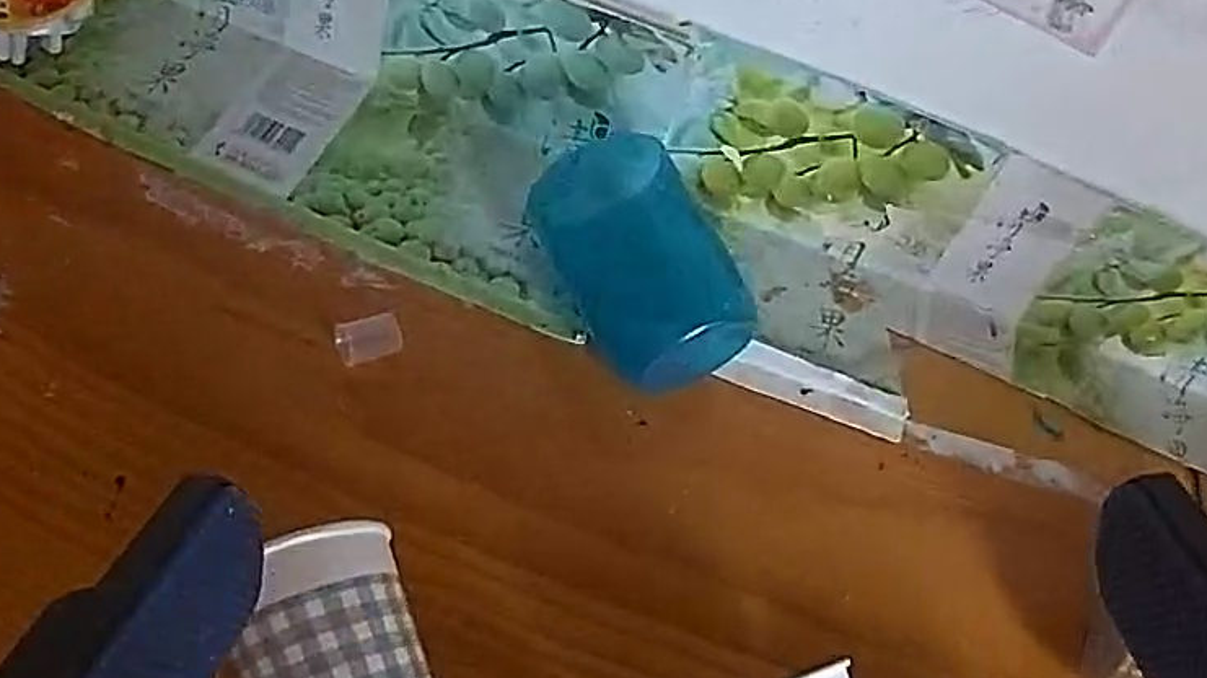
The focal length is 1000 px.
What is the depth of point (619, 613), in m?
0.354
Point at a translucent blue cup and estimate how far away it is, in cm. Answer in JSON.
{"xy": [634, 248], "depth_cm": 42.3}
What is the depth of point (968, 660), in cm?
37.3
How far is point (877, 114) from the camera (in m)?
0.450
